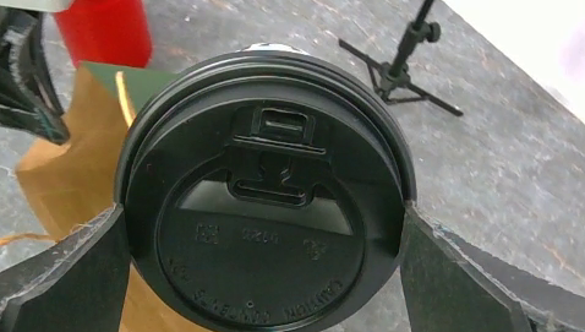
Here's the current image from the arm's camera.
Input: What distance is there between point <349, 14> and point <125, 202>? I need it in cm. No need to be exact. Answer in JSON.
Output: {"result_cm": 67}
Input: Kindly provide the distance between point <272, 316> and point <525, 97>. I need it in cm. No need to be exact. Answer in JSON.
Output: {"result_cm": 67}
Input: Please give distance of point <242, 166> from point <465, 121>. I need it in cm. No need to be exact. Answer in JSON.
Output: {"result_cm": 61}
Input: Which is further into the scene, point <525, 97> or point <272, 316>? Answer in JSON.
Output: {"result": "point <525, 97>"}
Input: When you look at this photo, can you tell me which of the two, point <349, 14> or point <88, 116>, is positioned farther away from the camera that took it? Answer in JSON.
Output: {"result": "point <349, 14>"}
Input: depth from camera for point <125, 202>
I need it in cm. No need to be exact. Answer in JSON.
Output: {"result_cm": 14}
